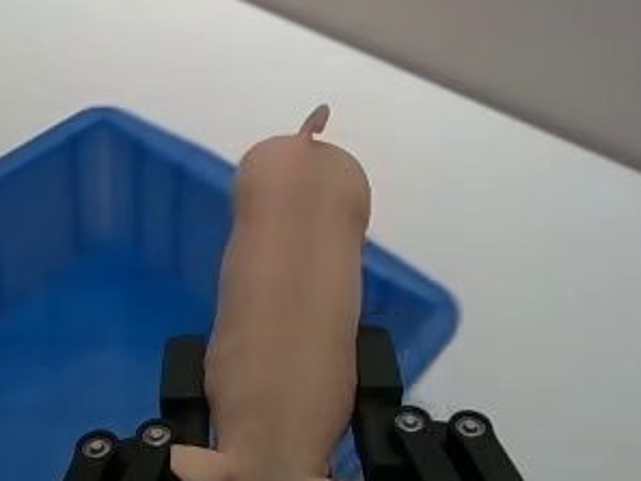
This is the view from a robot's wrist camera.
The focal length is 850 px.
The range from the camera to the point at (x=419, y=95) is 52.0 cm.
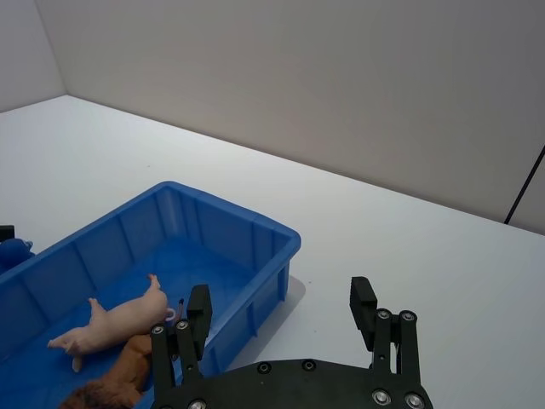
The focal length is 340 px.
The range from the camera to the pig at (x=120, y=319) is 27.3 cm.
